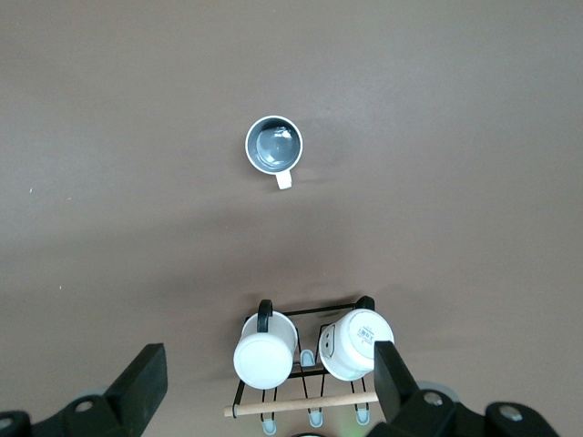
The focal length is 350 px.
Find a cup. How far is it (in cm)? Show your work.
Location: (347, 340)
Opposite edges: (324, 365), (387, 323)
Size in the image = sqrt((387 - 324)^2 + (365 - 323)^2) = 76 px
Physical size ≈ 11.6 cm
Distance = focal length * physical size / size in the image = 350 * 11.6 / 76 = 53.4 cm
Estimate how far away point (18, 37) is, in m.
0.57
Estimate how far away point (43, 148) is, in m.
0.61
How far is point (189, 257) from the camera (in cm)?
63.8
